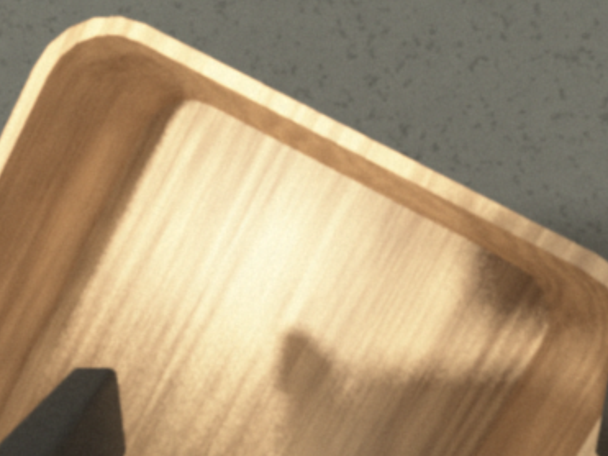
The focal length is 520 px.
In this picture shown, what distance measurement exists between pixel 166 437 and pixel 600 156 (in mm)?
177

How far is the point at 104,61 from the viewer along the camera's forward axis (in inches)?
5.88

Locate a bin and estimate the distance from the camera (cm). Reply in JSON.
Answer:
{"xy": [259, 330], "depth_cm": 18.3}

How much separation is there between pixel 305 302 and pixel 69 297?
0.293 ft

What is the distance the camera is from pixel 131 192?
0.192 meters

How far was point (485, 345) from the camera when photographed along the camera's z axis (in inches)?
6.76

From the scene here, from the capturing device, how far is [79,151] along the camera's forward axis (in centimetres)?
16.4

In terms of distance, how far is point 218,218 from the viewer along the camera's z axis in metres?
0.187

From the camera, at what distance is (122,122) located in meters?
0.178

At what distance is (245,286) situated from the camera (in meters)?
0.184

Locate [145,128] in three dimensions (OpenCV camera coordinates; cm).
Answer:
(-5.8, -3.6, 19.3)

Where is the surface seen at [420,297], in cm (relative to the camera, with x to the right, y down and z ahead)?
(3.9, 2.4, 17.6)

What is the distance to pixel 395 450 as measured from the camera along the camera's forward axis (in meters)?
0.174
